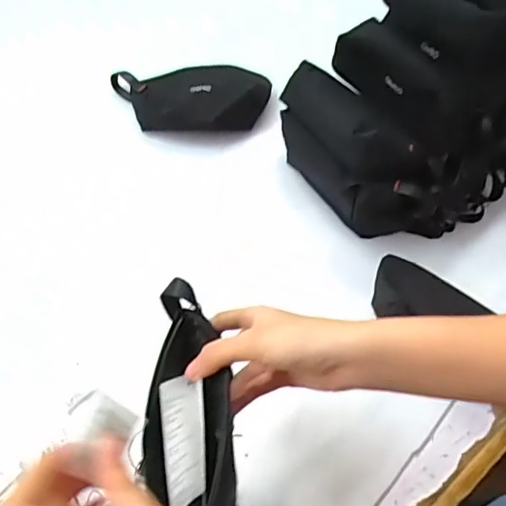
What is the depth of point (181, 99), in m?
0.630
